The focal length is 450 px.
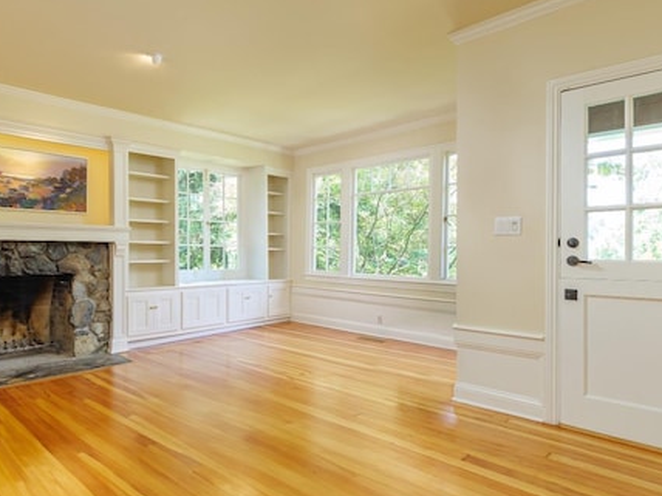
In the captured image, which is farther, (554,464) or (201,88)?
(201,88)

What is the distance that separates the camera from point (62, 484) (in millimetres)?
2148

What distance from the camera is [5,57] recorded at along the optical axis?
3.45 metres

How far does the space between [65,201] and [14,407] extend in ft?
7.72

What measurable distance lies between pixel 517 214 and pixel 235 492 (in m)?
2.44

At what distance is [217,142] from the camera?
240 inches

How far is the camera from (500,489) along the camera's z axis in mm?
2258

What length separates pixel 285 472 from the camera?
7.77 feet

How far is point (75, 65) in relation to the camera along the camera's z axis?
3.65m

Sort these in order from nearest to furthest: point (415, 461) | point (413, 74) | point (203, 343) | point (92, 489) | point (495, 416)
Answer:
point (92, 489), point (415, 461), point (495, 416), point (413, 74), point (203, 343)

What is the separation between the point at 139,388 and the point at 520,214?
10.6 feet

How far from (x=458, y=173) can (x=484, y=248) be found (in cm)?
59

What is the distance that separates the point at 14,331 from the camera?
4769 millimetres

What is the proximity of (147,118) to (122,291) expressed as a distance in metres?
2.09

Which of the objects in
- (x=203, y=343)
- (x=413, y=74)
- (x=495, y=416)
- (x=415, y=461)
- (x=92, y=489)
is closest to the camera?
(x=92, y=489)

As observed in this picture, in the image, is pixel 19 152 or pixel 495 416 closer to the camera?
pixel 495 416

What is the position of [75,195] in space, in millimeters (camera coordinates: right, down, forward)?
(-2855, -590, 4784)

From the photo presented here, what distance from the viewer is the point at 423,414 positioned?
321 centimetres

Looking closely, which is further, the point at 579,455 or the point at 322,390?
the point at 322,390

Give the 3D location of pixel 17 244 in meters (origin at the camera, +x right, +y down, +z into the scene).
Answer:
(-3.11, -0.03, 4.25)

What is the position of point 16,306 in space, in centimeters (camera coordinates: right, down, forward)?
(-347, 64, 474)

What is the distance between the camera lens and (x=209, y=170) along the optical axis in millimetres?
6395

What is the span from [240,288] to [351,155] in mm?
2472
